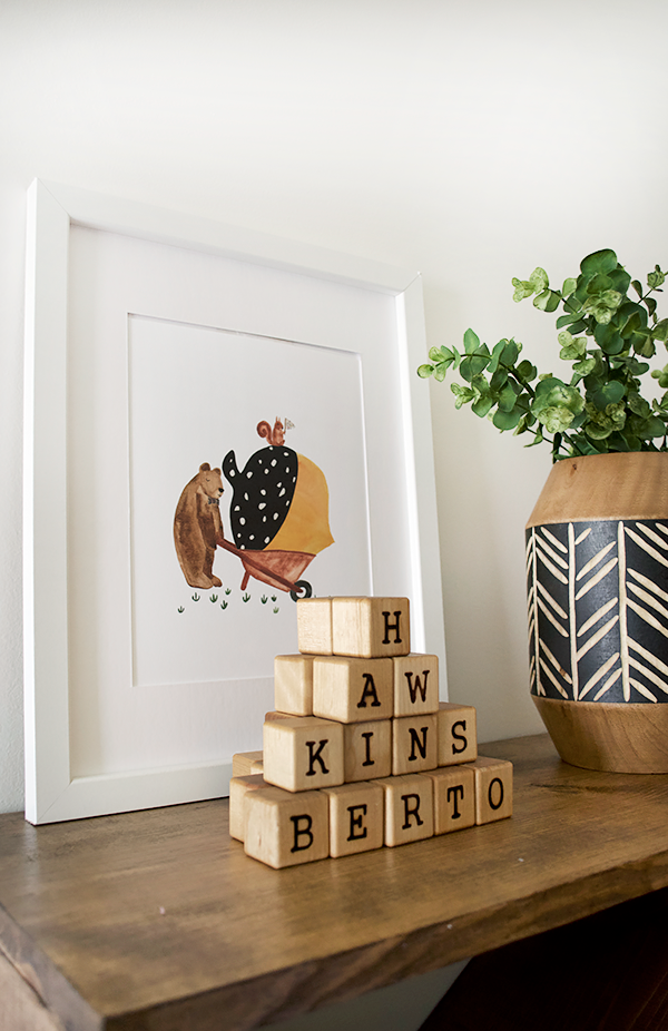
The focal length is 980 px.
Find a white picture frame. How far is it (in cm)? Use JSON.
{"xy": [50, 478], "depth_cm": 59.8}
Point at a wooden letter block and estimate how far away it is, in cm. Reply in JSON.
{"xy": [286, 826], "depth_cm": 48.2}
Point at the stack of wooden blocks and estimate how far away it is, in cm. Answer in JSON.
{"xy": [361, 745], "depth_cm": 52.0}
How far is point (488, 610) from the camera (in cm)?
81.4
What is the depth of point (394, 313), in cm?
77.5
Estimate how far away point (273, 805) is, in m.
0.480
